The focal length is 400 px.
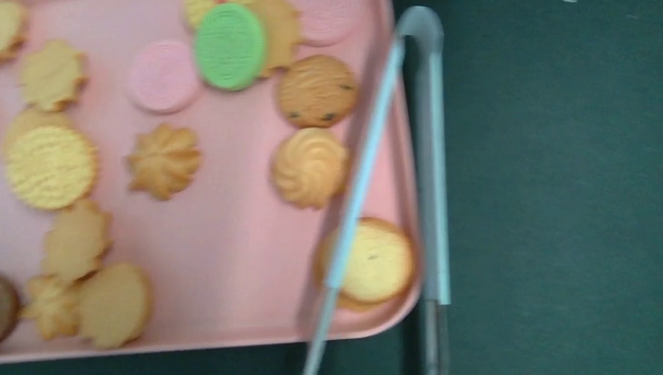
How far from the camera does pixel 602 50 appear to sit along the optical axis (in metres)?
0.198

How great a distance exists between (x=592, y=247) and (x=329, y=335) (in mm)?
127

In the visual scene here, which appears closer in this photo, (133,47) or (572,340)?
(572,340)

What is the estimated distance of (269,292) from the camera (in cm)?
20.1

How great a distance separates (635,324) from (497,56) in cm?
14.0

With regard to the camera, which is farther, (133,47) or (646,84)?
(133,47)

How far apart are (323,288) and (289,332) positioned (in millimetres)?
28

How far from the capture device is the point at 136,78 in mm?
231

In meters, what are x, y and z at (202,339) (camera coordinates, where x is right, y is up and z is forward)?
(-0.065, -0.077, 0.202)

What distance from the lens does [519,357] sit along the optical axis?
180 millimetres

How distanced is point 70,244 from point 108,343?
0.182ft

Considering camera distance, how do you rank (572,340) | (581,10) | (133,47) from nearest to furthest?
(572,340) → (581,10) → (133,47)

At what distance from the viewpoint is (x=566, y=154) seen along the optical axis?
0.192m

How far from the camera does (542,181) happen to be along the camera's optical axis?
0.629 ft

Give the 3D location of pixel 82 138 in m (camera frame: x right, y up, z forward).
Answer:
(-0.138, 0.027, 0.221)

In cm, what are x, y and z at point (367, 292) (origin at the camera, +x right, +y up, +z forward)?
(1.6, -4.7, 18.1)

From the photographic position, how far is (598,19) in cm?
20.1

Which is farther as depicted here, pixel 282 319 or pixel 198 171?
pixel 198 171

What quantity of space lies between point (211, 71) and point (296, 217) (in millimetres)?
90

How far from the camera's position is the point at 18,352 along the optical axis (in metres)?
0.211

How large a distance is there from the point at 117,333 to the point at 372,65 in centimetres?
18.4

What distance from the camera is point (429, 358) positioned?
0.609ft

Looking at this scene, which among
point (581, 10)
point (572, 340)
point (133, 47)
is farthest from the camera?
point (133, 47)
